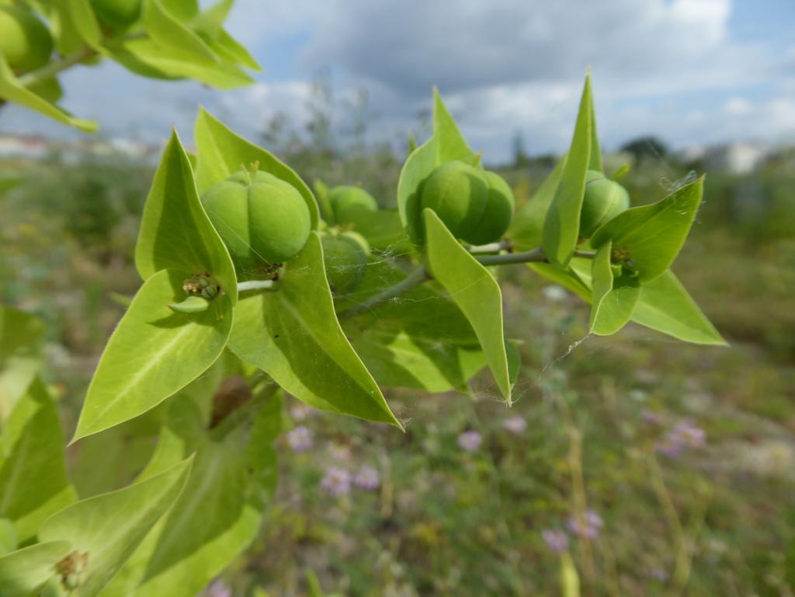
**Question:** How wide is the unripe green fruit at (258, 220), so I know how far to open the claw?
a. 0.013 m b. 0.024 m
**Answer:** a.

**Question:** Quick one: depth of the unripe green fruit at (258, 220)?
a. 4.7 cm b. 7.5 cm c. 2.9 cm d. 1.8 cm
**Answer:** b.

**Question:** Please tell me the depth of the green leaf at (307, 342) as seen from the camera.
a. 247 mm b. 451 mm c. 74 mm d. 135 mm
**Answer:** c.

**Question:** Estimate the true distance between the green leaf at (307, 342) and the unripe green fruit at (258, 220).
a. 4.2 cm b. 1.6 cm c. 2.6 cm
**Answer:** b.

